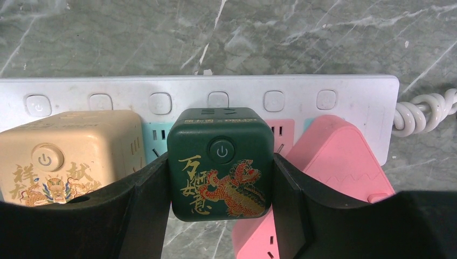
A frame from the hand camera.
Input: What's the distance between the gripper's fingertips and the dark green plug at (219, 140)?
Output: about 0.032 m
Input: How far must I translate sideways so my jaws align with the white power strip at (299, 97)?
Output: 0.056 m to the right
Input: How far in front of the end effector tip, along its axis, is the white power strip at (299, 97)?
Output: about 0.051 m
